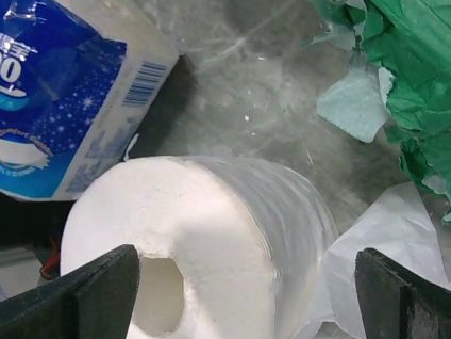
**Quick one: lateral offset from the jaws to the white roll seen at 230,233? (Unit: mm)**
9 millimeters to the left

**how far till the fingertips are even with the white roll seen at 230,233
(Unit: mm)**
roughly 7 millimeters

